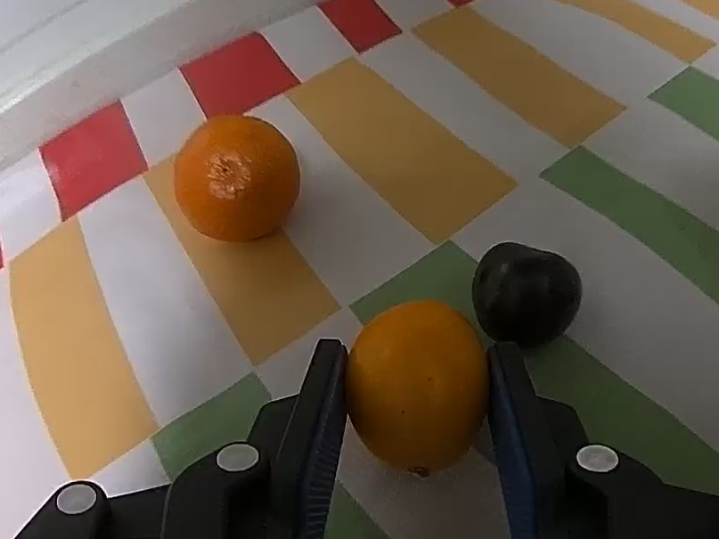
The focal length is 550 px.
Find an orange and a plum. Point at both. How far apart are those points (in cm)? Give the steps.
Orange: pixel (417, 383), depth ~ 10.3 cm
Plum: pixel (526, 295), depth ~ 12.9 cm
Difference in the image plane ~ 2.9 cm
Depth difference = 12.9 - 10.3 = 2.6 cm
Straight-line distance = sqrt(difference in the image plane**2 + depth difference**2) = sqrt(2.9**2 + 2.6**2) = 3.9 cm
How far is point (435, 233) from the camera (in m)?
0.171
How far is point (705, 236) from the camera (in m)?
0.160
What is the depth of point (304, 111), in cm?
21.8
